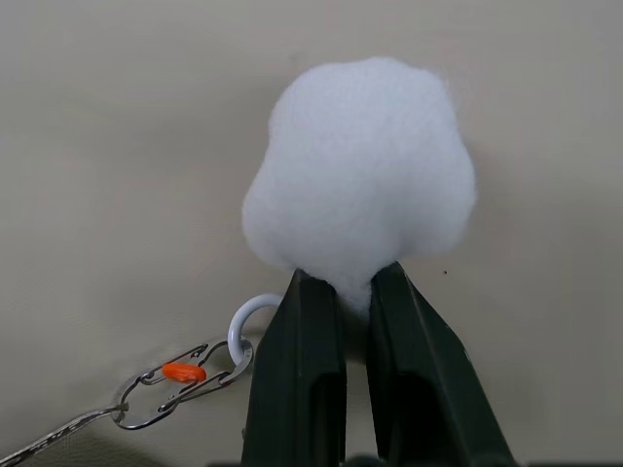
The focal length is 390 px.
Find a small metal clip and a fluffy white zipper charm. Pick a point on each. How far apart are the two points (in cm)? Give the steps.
Small metal clip: pixel (184, 375), depth ≈ 9.5 cm
Fluffy white zipper charm: pixel (359, 176), depth ≈ 6.8 cm
Gap across the image ≈ 6.1 cm
Depth gap = 9.5 − 6.8 = 2.7 cm
Distance = √(gap across the image² + depth gap²) = √(6.1² + 2.7²) = 6.7 cm
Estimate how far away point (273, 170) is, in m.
0.07
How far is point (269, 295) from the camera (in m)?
0.10
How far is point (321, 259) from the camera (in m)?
0.07
